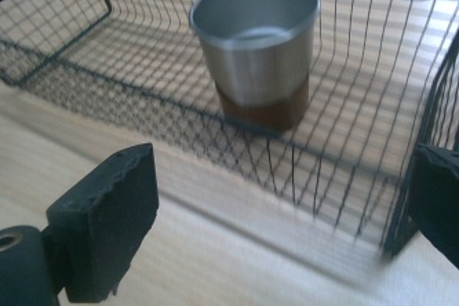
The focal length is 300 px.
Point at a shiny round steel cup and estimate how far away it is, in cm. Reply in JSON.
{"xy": [252, 15], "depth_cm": 21.7}
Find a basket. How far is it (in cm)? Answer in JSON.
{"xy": [87, 40], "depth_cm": 34.2}
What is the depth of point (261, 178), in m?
0.206
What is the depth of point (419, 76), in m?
0.242
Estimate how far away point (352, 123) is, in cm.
22.3
